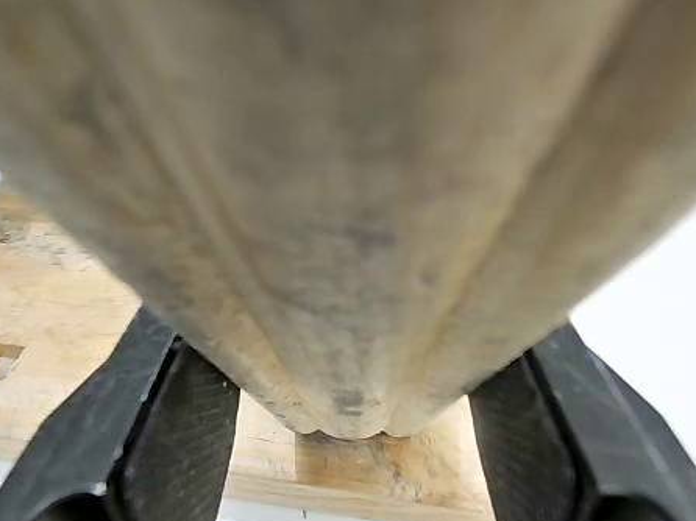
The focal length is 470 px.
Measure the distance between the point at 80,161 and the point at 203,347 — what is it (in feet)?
0.095

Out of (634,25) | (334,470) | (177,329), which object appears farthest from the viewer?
(334,470)

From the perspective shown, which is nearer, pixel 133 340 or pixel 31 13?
pixel 31 13

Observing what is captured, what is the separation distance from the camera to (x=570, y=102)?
0.050m

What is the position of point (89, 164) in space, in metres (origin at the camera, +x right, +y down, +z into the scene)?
(-0.030, -0.011, 0.055)

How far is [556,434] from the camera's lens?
57mm

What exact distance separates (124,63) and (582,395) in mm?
65

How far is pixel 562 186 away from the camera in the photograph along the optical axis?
54 mm

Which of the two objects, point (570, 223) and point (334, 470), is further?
point (334, 470)

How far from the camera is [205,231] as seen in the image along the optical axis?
6.1 centimetres

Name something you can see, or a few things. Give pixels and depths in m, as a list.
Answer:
- leg (331, 80): 0.048 m

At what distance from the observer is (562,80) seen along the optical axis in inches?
1.92

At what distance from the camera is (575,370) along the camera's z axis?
62 mm

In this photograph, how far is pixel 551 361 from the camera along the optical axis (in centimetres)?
6.3

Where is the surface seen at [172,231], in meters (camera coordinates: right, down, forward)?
(-0.022, -0.004, 0.060)

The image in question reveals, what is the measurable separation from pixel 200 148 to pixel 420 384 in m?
0.049

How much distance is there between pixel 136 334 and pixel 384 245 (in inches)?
1.52

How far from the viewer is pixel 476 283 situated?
0.209ft
